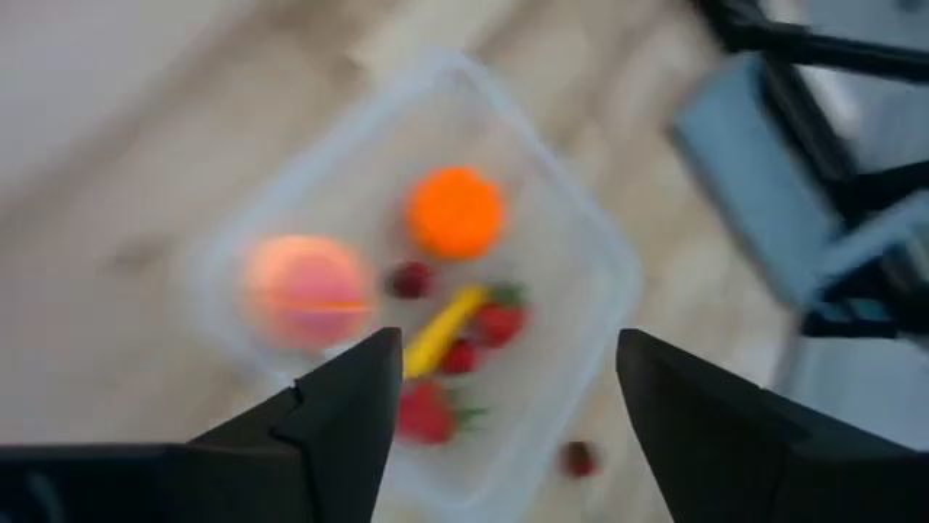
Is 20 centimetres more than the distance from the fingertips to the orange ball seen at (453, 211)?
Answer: yes
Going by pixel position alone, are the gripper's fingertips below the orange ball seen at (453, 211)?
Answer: yes
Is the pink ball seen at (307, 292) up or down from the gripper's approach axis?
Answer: down
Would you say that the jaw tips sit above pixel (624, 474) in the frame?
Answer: yes
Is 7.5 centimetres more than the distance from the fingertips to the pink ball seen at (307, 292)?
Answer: no
